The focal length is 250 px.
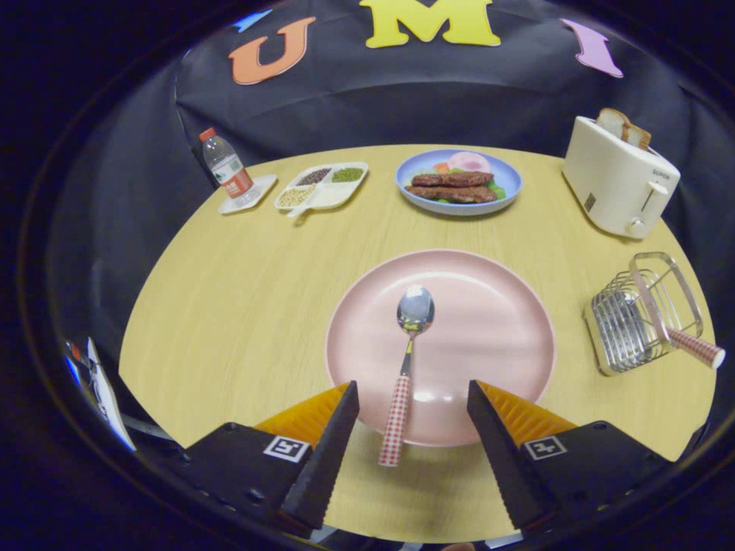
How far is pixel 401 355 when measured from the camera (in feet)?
0.68

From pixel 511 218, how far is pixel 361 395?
12.23 inches

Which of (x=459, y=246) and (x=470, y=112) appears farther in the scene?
(x=470, y=112)

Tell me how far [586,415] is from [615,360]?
67 mm

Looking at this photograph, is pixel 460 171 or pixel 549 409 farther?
pixel 460 171

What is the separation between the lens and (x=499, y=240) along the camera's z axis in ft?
0.89

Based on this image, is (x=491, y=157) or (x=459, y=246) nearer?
(x=459, y=246)

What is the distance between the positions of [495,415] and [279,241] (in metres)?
0.36

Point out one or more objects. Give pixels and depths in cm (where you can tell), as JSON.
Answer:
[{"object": "checked-handled steel spoon", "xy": [408, 360], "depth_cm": 19.4}, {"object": "cream toaster", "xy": [619, 183]}, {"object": "round tabletop", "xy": [240, 307], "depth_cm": 30.1}, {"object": "checked-handled utensil", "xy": [695, 348]}, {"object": "wire cutlery holder", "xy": [637, 317]}, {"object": "pink round plate", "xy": [485, 321], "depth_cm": 20.6}]

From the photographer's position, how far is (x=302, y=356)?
0.24 m

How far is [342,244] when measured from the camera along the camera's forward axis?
12.80 inches

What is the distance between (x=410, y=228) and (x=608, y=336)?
0.914 ft

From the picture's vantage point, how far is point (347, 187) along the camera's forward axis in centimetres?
39.5

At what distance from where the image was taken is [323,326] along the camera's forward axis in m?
0.26

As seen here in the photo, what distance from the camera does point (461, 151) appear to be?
15.25 inches

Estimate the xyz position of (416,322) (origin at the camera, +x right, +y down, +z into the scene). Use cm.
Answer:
(4.4, 4.9, 21.9)

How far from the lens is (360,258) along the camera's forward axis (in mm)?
302

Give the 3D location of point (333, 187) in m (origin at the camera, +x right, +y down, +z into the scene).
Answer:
(-0.065, -0.176, 0.406)
